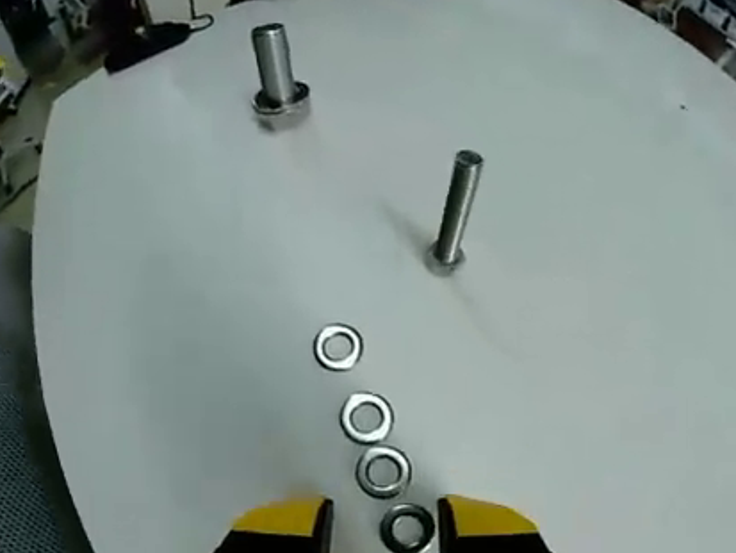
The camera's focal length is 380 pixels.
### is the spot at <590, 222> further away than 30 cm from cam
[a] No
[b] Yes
a

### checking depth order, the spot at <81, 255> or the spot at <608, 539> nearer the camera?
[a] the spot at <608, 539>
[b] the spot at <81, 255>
a

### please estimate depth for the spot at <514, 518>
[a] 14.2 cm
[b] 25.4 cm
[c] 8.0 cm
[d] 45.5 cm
c

